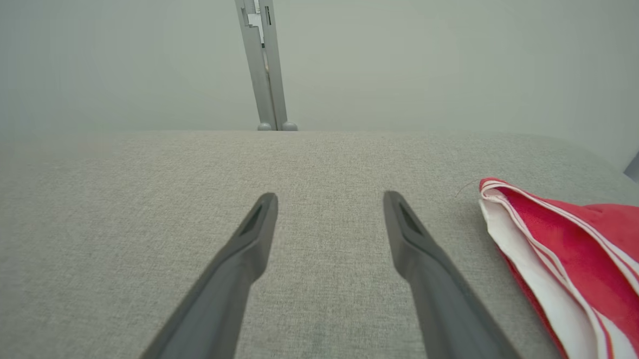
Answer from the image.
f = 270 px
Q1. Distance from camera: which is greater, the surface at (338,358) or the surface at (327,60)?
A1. surface at (327,60)

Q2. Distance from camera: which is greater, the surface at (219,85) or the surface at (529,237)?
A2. surface at (219,85)

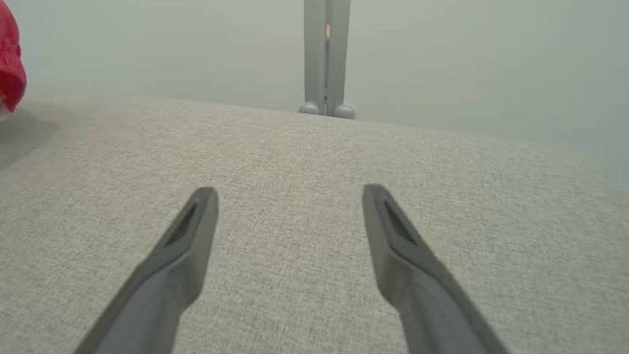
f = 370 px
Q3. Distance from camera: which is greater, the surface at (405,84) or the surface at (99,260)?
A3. surface at (405,84)

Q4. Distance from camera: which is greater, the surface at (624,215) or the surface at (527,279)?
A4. surface at (624,215)

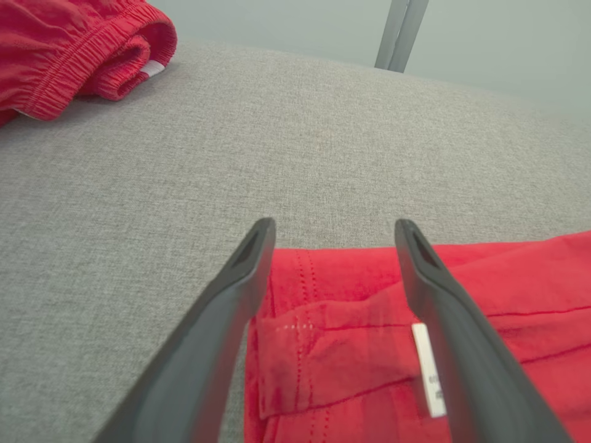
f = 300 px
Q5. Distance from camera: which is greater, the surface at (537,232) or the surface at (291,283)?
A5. surface at (537,232)

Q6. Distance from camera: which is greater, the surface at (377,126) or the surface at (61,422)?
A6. surface at (377,126)

